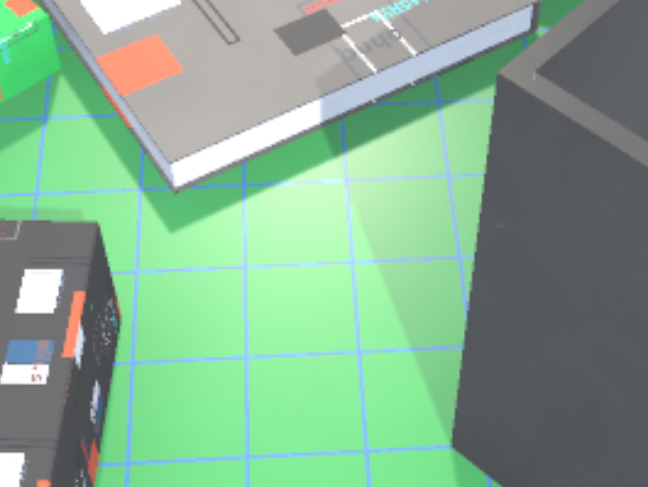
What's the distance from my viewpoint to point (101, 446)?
43.3 centimeters, roughly.
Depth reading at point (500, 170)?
That's 31.8 centimeters.
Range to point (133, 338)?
45.9 centimeters, roughly.
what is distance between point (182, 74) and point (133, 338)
It comes to 11.2 centimeters.
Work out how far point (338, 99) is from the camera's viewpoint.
The camera is 51.5 centimeters from point (338, 99).
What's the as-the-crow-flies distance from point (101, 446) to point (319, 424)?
Estimated: 7.2 centimeters.
